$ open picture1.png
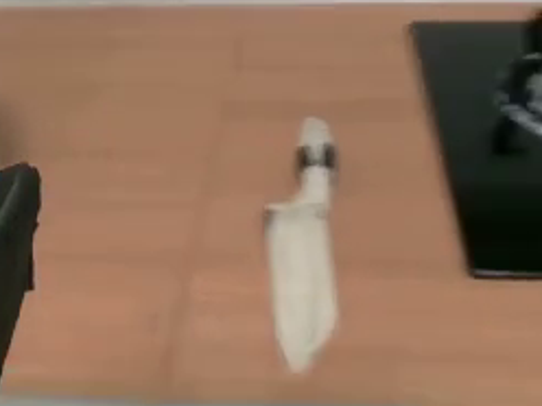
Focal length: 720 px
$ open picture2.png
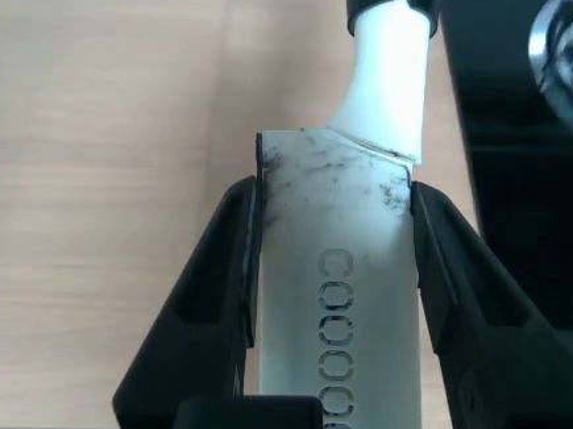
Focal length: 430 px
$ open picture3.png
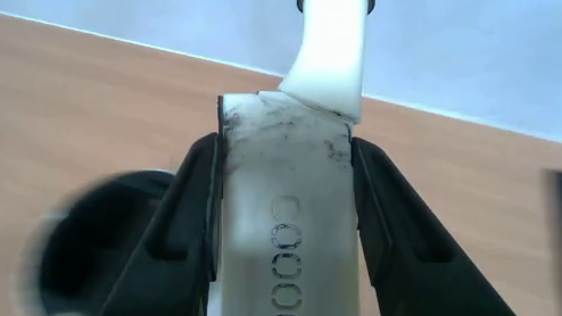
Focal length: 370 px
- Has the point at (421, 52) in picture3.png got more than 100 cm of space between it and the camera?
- No.
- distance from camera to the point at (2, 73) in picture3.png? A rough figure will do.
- Depth: 83 cm.
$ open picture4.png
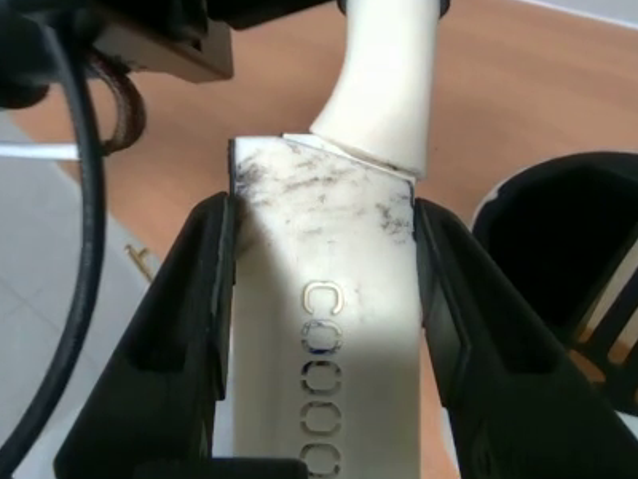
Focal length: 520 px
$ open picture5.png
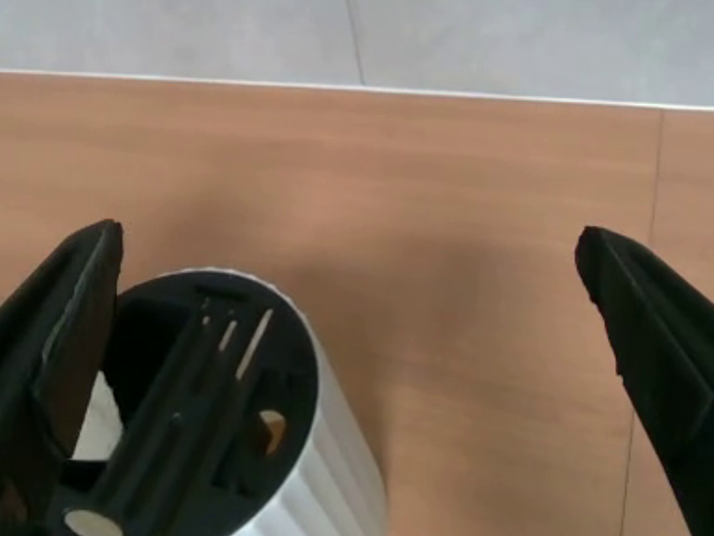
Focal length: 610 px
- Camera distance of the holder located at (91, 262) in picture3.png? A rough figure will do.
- Approximately 28 cm.
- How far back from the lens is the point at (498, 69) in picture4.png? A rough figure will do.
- Its depth is about 72 cm.
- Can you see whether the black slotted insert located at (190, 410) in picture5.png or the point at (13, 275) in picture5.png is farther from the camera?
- Farther: the point at (13, 275) in picture5.png
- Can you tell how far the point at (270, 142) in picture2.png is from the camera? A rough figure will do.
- That's 14 cm.
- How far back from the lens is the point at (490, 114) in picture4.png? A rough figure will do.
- That's 66 cm.
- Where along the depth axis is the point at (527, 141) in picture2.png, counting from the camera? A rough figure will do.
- About 36 cm.
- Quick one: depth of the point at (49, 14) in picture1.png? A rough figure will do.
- Roughly 88 cm from the viewpoint.
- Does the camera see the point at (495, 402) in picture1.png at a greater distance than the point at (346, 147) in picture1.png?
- No.
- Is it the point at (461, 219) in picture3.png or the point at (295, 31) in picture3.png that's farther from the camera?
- The point at (295, 31) in picture3.png is more distant.
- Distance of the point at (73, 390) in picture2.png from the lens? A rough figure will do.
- 27 cm from the camera.
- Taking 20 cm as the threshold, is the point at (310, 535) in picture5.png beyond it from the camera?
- Yes.
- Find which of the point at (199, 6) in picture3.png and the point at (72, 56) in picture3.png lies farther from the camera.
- Farther: the point at (72, 56) in picture3.png
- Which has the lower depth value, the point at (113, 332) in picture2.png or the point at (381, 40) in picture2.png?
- Pretty sure it's the point at (381, 40) in picture2.png.
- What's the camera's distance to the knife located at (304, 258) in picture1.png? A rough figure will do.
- It's 49 cm away.
